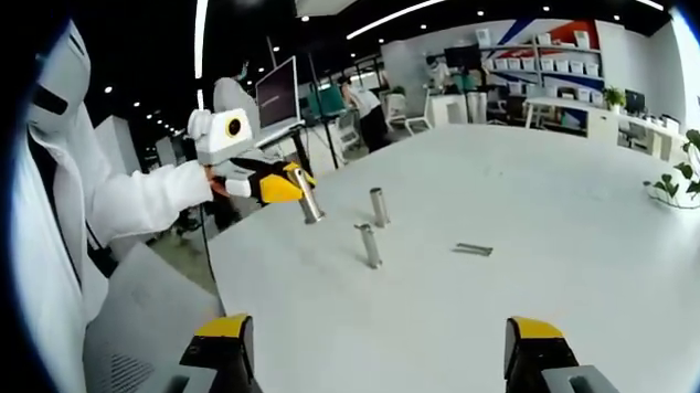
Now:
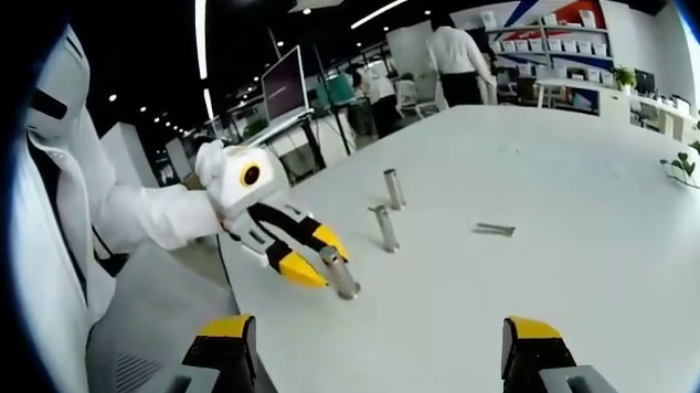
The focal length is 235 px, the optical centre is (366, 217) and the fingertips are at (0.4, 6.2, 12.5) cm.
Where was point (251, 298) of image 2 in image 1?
[240, 304]
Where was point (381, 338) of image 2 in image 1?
[365, 350]
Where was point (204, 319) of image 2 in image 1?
[198, 321]
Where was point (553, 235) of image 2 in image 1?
[532, 256]
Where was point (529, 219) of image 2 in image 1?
[509, 239]
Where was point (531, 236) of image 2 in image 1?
[511, 256]
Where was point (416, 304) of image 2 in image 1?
[398, 319]
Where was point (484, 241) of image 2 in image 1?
[464, 261]
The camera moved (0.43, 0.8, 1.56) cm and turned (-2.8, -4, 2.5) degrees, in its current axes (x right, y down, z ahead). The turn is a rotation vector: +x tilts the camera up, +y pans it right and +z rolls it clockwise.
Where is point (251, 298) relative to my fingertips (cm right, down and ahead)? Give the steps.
Same point in image 1: (240, 304)
Lens distortion: too large to triangulate
Depth ≈ 29.3 cm
Right of the camera ≈ -16.6 cm
Down from the camera ≈ 11.6 cm
From the fingertips = (right, down, depth) - fingertips = (-16.6, 11.6, 29.3) - (0.4, 6.2, 12.5) = (-17.0, 5.4, 16.8) cm
If I closed now, would that point be between the fingertips? no
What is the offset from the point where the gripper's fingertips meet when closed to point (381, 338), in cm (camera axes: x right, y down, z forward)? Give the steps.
Same point in image 1: (365, 350)
Lens distortion: too large to triangulate
Depth ≈ 19.6 cm
Right of the camera ≈ 1.3 cm
Down from the camera ≈ 11.1 cm
From the fingertips = (right, down, depth) - fingertips = (1.3, 11.1, 19.6) - (0.4, 6.2, 12.5) = (0.9, 4.9, 7.1) cm
If I closed now, would that point be between the fingertips? no
